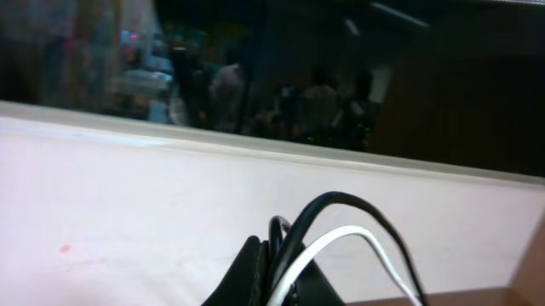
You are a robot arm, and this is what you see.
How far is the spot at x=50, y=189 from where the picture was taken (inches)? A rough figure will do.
16 inches.
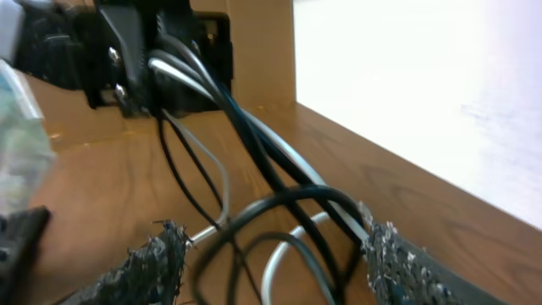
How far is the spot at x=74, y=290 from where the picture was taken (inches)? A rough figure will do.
15 inches.
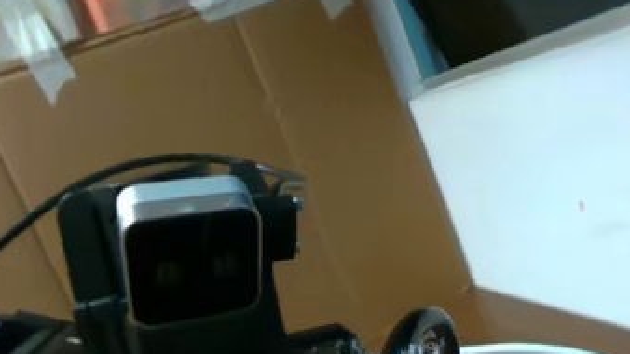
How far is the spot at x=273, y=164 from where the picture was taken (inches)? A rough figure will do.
38 inches.
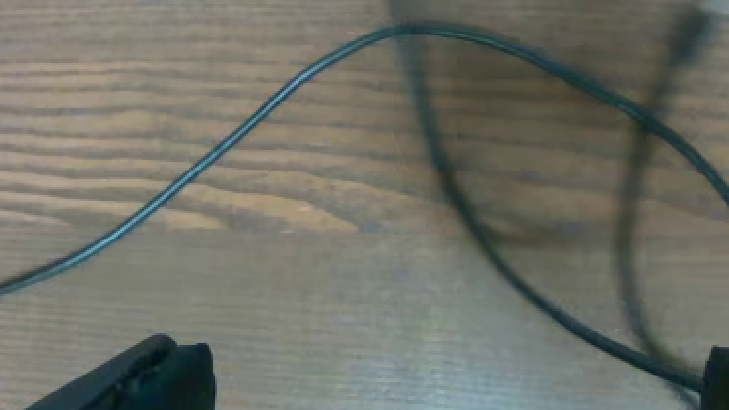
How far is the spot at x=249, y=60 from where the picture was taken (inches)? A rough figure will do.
12 inches.
